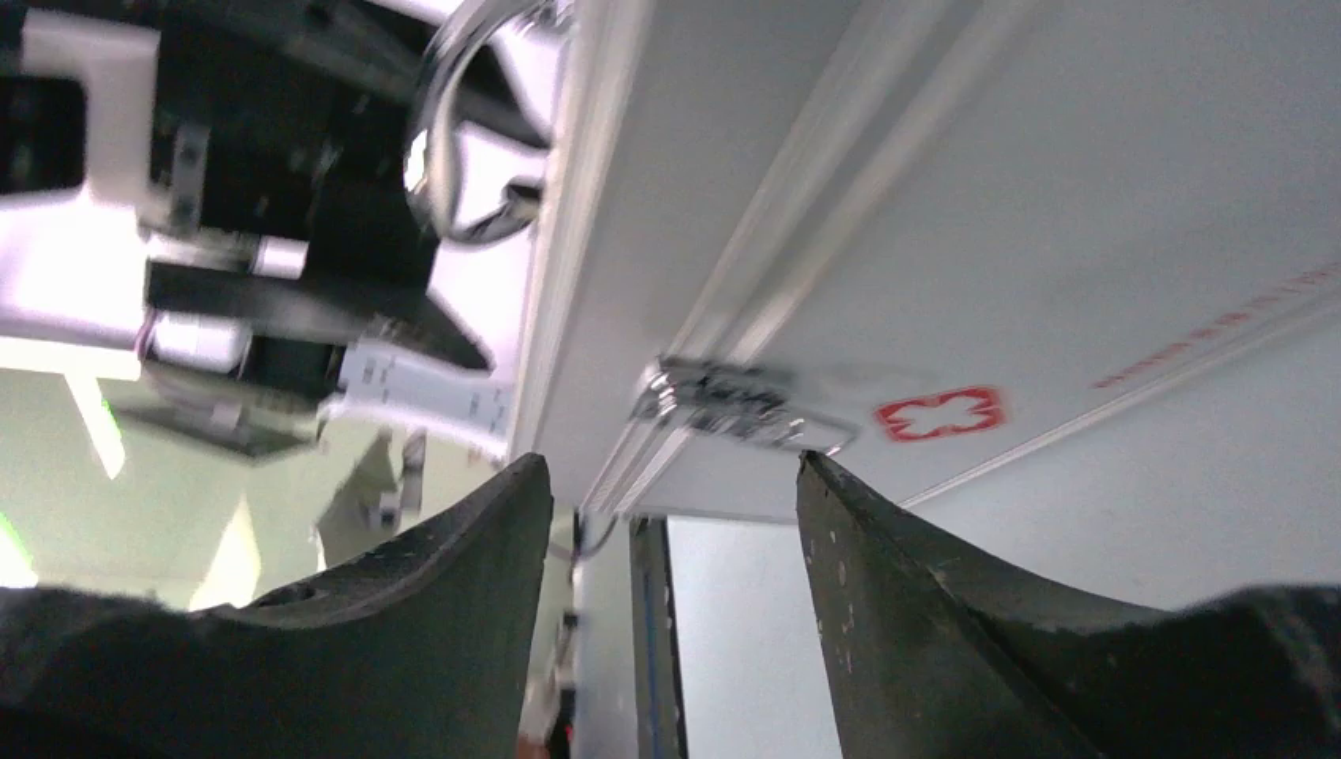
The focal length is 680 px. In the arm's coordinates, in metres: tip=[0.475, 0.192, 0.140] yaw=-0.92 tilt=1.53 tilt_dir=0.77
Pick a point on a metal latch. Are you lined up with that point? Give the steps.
Metal latch: pixel (713, 399)
Where the gripper would land if lowered straight down: (1113, 525)
Offset right in the picture ≈ -0.003 m
Offset up in the picture ≈ 0.020 m
Picture right, in the arm's axes = (cos(yaw), sin(yaw)) = (cos(-0.92), sin(-0.92)) = (0.606, -0.796)
Picture up, in the arm's axes = (-sin(yaw), cos(yaw)) = (0.796, 0.606)
Move = offset right × picture right + offset up × picture up = -0.003 × (0.606, -0.796) + 0.020 × (0.796, 0.606) = (0.014, 0.015) m
Target = tip + move = (0.475, 0.192) + (0.014, 0.015) = (0.489, 0.207) m
Distance to move = √(0.014² + 0.015²) = 0.021 m
Lined up (within 0.02 m)? 0.021 ≥ 0.02, so no
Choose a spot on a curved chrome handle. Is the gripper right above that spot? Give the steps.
Curved chrome handle: pixel (435, 157)
Where the gripper would land if lowered straight down: (1113, 525)
Offset right in the picture ≈ -0.006 m
Offset up in the picture ≈ 0.081 m
Picture right, in the arm's axes = (cos(yaw), sin(yaw)) = (cos(-0.92), sin(-0.92)) = (0.606, -0.796)
Picture up, in the arm's axes = (-sin(yaw), cos(yaw)) = (0.796, 0.606)
Move = offset right × picture right + offset up × picture up = -0.006 × (0.606, -0.796) + 0.081 × (0.796, 0.606) = (0.061, 0.054) m
Target = tip + move = (0.475, 0.192) + (0.061, 0.054) = (0.536, 0.246) m
Distance to move = √(0.061² + 0.054²) = 0.081 m
Lined up (within 0.02 m)? 0.081 ≥ 0.02, so no
